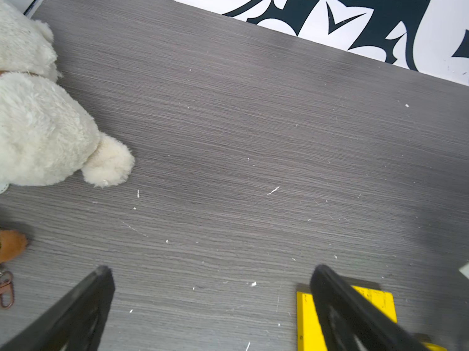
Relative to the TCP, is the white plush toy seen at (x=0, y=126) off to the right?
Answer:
no
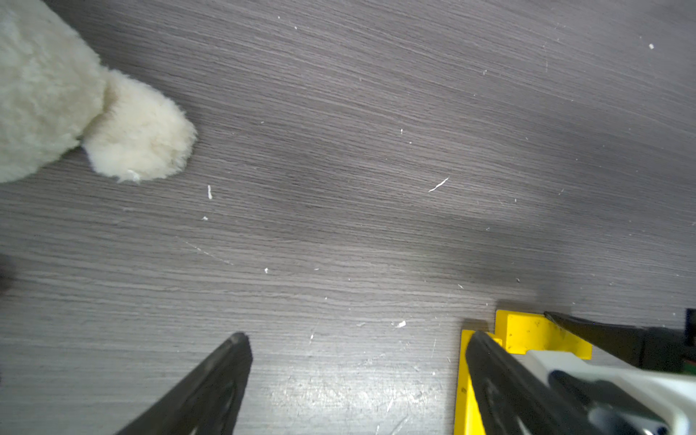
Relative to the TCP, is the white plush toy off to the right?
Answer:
no
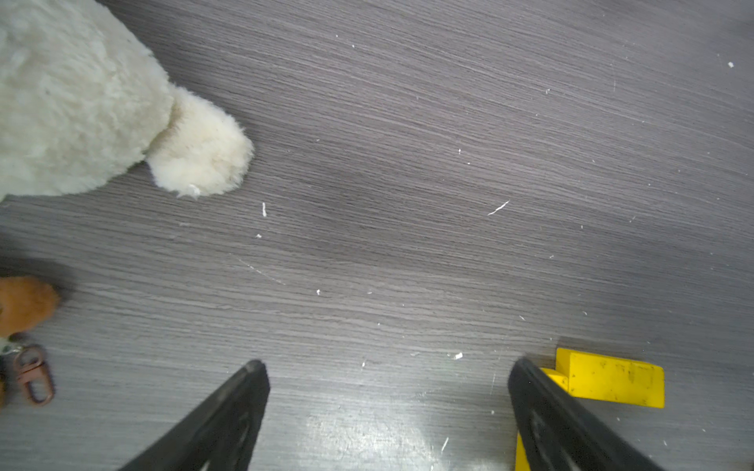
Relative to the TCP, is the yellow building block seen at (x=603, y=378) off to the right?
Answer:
yes
